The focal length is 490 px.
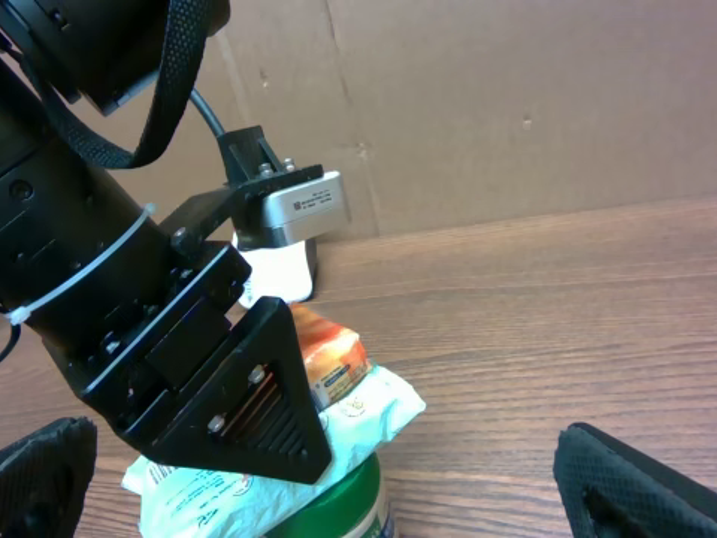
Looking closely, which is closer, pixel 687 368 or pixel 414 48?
pixel 687 368

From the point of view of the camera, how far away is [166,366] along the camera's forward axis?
14.4 cm

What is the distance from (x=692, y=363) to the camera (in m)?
0.336

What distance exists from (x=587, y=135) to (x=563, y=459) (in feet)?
1.722

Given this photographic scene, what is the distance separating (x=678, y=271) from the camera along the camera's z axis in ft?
1.414

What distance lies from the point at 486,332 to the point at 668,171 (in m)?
0.304

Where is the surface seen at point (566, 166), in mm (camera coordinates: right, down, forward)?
(234, -116, 561)

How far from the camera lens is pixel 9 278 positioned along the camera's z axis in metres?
0.137

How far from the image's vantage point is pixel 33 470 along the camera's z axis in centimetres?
7.4

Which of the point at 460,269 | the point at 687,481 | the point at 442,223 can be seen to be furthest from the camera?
the point at 442,223

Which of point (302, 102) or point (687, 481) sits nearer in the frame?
point (687, 481)

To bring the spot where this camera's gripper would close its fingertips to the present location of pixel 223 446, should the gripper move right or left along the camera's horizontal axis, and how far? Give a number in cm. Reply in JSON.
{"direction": "left", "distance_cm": 4.0}

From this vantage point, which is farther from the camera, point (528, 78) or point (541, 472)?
point (528, 78)

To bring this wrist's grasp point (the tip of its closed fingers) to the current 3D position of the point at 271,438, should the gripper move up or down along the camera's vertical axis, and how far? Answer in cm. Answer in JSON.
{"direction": "down", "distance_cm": 2.8}

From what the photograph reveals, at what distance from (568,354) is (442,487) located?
0.483 feet

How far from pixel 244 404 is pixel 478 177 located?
484 millimetres

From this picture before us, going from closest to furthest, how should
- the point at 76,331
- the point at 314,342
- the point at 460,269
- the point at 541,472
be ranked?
1. the point at 76,331
2. the point at 314,342
3. the point at 541,472
4. the point at 460,269

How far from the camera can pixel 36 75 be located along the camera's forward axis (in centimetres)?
13.9

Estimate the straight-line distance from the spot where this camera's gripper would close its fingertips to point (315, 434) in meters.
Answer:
0.103

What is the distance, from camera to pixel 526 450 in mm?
303

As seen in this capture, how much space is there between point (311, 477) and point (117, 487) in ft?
0.770

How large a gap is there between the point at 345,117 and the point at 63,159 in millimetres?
477

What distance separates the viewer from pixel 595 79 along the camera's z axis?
0.512 meters

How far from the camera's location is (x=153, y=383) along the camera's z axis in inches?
5.69

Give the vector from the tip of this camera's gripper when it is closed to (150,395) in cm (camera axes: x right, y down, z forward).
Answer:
(-5.8, 0.4, 5.0)

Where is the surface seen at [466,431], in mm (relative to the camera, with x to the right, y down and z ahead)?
(71, 108, 327)

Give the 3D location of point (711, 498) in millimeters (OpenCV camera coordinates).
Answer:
(46, 30, 67)
